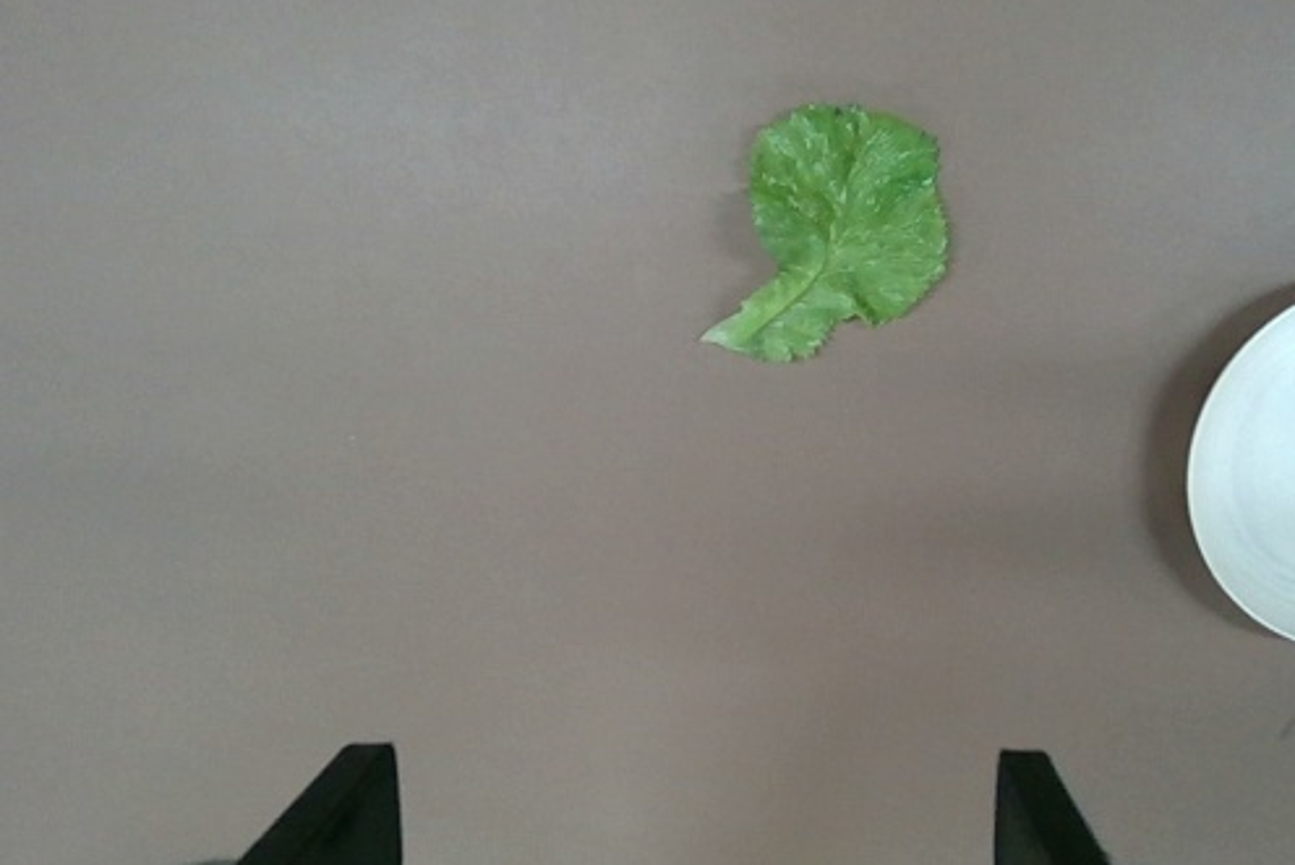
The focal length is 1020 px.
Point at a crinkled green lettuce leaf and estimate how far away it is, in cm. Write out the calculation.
Position in the image: (847, 205)
Edges: (810, 353), (874, 113)
Size in pixels = sqrt((874 - 810)^2 + (353 - 113)^2) = 248 px
Real size ≈ 14.3 cm
Distance from the camera = focal length * real size / size in pixels = 1020 * 14.3 / 248 = 58.8 cm
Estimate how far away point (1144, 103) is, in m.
0.57
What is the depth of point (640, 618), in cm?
64.5
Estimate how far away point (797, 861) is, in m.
0.67
